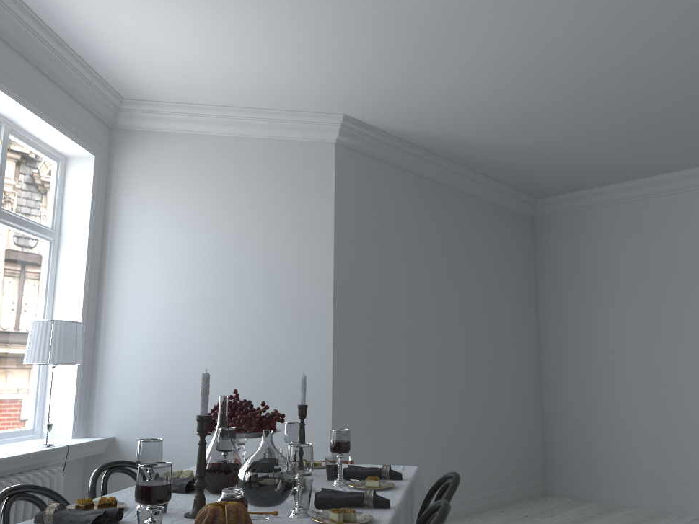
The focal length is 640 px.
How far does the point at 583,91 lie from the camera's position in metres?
4.70

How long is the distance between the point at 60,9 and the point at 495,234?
476 centimetres

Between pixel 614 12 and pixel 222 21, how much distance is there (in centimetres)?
229

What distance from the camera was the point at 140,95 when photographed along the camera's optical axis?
4822 millimetres

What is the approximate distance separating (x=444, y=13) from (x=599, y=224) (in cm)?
419

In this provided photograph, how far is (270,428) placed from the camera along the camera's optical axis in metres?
2.76

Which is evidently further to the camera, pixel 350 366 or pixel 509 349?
pixel 509 349

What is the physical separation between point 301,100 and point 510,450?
165 inches

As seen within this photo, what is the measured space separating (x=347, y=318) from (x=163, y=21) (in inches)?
99.5

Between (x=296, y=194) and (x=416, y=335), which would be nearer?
(x=296, y=194)

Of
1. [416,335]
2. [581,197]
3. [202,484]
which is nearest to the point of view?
[202,484]

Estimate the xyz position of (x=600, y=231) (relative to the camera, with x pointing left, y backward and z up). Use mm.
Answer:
(-2782, -7091, 344)

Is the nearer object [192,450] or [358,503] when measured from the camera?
[358,503]

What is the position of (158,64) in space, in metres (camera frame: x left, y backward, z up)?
(1.30, -4.34, 1.34)

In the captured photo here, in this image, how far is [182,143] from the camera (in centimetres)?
504

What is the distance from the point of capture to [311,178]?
5.15 meters

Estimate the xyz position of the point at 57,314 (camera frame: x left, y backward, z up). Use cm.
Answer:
(208, -456, -38)

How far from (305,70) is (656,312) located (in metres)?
4.47

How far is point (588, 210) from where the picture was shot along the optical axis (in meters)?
7.21

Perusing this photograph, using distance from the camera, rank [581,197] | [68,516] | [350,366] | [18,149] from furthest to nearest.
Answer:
[581,197] > [350,366] > [18,149] > [68,516]

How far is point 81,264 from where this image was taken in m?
4.61

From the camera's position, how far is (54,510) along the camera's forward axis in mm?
1807

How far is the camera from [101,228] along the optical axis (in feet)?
15.8
